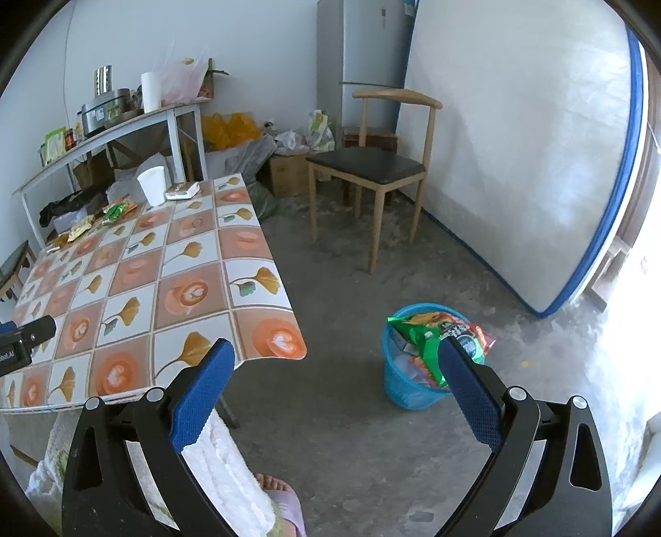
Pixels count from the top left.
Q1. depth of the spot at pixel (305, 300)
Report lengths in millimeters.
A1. Around 948 mm.

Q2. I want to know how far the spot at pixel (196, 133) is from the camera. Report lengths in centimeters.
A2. Around 119.5 cm.

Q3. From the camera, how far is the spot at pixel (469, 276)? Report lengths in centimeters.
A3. Around 108.8 cm.

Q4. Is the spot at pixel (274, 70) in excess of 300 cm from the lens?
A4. No.

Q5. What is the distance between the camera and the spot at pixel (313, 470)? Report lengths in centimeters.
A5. Around 50.7 cm.

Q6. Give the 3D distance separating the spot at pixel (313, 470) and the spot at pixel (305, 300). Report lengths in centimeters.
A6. Around 59.9 cm.

